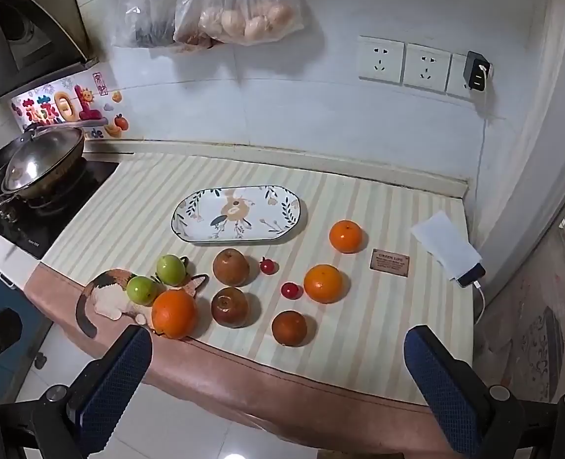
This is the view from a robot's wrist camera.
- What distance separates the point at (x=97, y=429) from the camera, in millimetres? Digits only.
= 64
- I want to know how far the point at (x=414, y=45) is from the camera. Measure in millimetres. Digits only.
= 455
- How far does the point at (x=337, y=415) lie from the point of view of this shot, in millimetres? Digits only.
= 382
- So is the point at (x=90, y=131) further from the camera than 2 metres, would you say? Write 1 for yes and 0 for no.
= 0
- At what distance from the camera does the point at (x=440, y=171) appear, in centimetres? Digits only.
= 64.2
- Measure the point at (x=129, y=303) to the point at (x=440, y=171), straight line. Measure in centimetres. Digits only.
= 73.6
